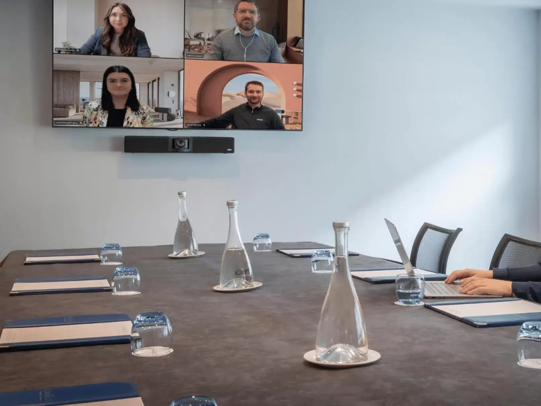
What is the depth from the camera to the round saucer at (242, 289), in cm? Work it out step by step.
Edge pixels: (213, 289), (262, 285)
Physical size parallel to the image plane ≈ 15.9 cm
Apparent size = sqrt((262 - 213)^2 + (289 - 285)^2) = 49 px
Focal length ≈ 700 px
Depth = focal length * physical size / apparent size = 700 * 15.9 / 49 = 227.1 cm
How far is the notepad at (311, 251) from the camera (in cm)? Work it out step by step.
Edge pixels: (282, 254), (354, 251)
Physical size parallel to the image plane ≈ 34.0 cm
Apparent size = sqrt((354 - 282)^2 + (254 - 251)^2) = 72 px
Depth = focal length * physical size / apparent size = 700 * 34.0 / 72 = 330.6 cm
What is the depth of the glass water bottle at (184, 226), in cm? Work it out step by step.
Edge pixels: (185, 191), (177, 258)
Physical size parallel to the image plane ≈ 29.8 cm
Apparent size = sqrt((185 - 177)^2 + (258 - 191)^2) = 67 px
Depth = focal length * physical size / apparent size = 700 * 29.8 / 67 = 311.3 cm
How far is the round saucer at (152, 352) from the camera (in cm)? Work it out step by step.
Edge pixels: (131, 352), (173, 350)
Physical size parallel to the image plane ≈ 9.1 cm
Apparent size = sqrt((173 - 131)^2 + (352 - 350)^2) = 42 px
Depth = focal length * physical size / apparent size = 700 * 9.1 / 42 = 151.7 cm
